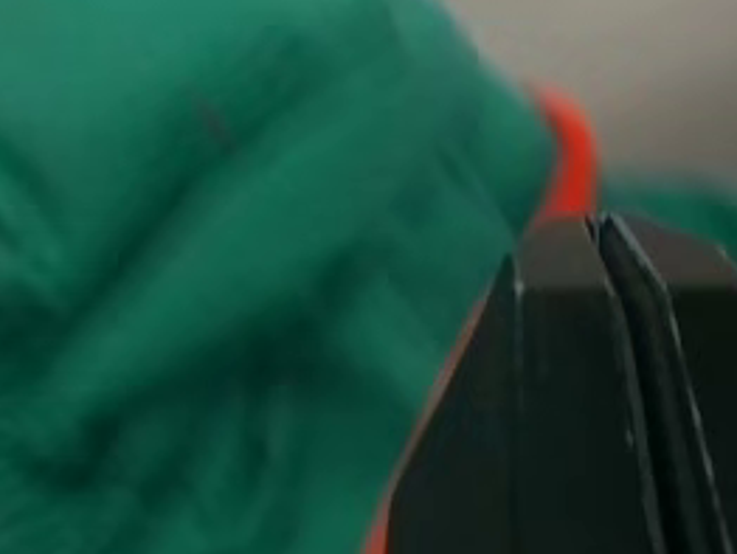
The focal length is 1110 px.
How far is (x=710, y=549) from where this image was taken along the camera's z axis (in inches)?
2.37

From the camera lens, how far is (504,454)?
0.206ft

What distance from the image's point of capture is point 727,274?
0.245 ft

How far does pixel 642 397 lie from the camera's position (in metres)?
0.07

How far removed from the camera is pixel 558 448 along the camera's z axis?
0.06 m

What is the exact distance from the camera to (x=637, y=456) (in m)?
0.06

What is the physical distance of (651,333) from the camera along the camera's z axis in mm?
71

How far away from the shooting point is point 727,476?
62 millimetres
